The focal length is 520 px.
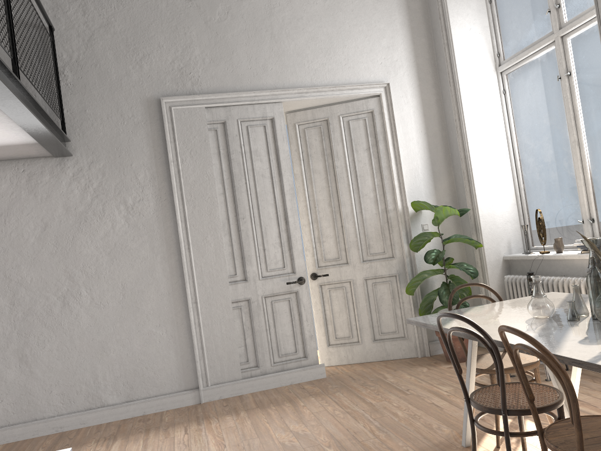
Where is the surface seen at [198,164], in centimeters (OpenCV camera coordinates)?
(-99, -63, 506)

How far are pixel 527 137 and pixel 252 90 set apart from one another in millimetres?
2808

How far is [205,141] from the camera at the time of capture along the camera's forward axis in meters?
5.09

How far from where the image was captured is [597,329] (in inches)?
91.3

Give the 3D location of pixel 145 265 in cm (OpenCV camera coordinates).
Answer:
(-146, 34, 489)

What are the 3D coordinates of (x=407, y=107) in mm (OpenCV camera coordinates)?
(1158, -1327, 5626)

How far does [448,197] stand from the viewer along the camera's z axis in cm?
567

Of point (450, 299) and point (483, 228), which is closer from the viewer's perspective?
point (450, 299)

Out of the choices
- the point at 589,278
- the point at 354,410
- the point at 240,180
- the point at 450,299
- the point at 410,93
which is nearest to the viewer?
the point at 589,278

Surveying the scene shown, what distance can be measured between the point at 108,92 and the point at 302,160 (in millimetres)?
2074

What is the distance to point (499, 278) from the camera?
534cm

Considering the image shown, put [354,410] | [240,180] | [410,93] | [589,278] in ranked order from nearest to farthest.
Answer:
[589,278] < [354,410] < [240,180] < [410,93]

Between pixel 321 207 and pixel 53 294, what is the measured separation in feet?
9.13

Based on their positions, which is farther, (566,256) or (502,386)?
(566,256)

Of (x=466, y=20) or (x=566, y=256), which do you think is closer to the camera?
(x=566, y=256)

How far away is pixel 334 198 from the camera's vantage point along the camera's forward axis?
5.66 meters

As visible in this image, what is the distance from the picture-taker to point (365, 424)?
373 centimetres

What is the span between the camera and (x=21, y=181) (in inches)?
185

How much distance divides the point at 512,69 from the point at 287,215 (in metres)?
2.72

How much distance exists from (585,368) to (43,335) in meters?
4.35

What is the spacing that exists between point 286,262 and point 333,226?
74 cm

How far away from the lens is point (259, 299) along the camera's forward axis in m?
5.14

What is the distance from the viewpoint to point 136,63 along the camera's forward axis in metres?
4.99
